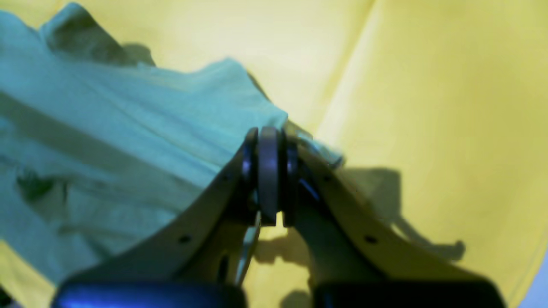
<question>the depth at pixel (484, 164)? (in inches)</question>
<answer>7.0 inches</answer>
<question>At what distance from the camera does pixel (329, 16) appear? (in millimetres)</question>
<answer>185 millimetres</answer>
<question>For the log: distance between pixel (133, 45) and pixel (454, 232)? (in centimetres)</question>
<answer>29.9 centimetres</answer>
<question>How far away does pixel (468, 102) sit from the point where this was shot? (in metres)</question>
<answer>0.178 metres</answer>
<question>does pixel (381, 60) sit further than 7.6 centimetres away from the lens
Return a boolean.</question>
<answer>true</answer>
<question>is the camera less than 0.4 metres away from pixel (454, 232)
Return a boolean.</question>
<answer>true</answer>
